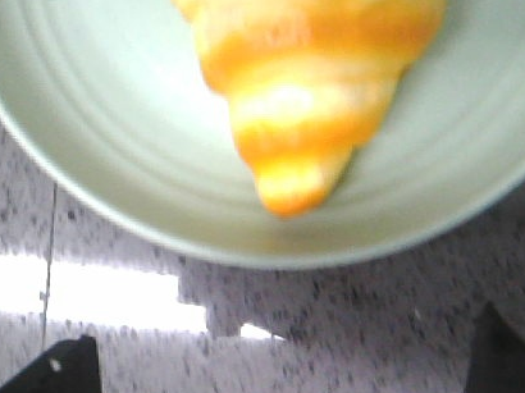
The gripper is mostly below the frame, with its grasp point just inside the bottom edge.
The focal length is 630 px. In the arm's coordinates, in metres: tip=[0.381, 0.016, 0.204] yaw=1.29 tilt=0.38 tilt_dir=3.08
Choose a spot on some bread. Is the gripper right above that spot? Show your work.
Bread: at (311, 12)
Where the gripper would land: (305, 309)
Error right in the image ≈ 0.005 m
Error up in the image ≈ 0.080 m
Image right, in the arm's axes = (cos(yaw), sin(yaw)) = (cos(1.29), sin(1.29)) = (0.277, 0.961)
Image up, in the arm's axes = (-sin(yaw), cos(yaw)) = (-0.961, 0.277)
Move = error right * image right + error up * image up = 0.005 * (0.277, 0.961) + 0.080 * (-0.961, 0.277) = (-0.075, 0.027) m
New position = tip + move = (0.381, 0.016) + (-0.075, 0.027) = (0.306, 0.043) m
Distance to move = sqrt((-0.075)^2 + 0.027^2) = 0.080 m
Lined up (within 0.02 m)? 0.080 >= 0.02, so no
